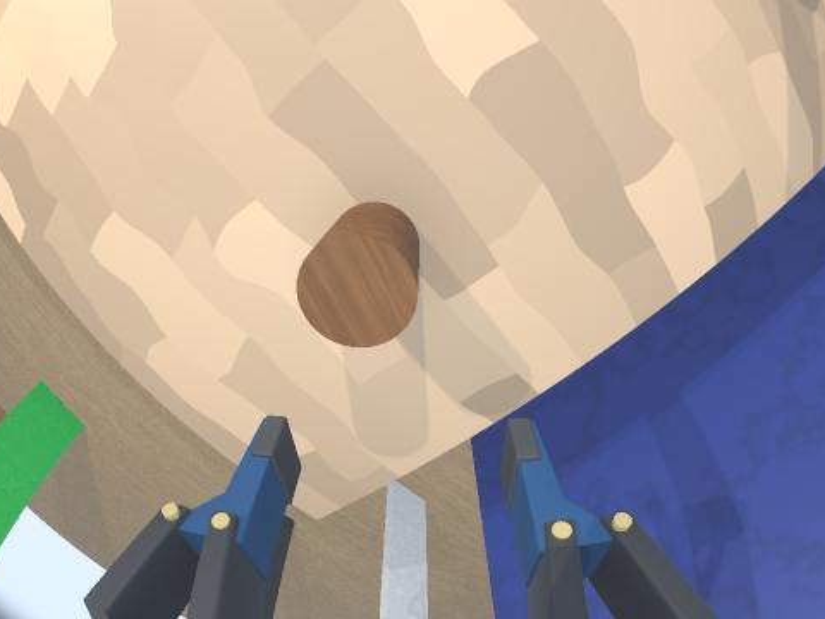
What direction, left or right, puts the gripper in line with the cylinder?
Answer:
Left.
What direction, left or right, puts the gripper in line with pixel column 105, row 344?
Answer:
Left.
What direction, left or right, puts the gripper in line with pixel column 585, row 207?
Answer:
Right.
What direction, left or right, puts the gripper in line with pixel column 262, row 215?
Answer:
Left.
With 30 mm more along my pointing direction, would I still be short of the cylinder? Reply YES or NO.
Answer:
YES.
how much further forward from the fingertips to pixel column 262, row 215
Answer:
150 mm.
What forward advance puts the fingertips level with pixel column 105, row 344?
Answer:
146 mm.
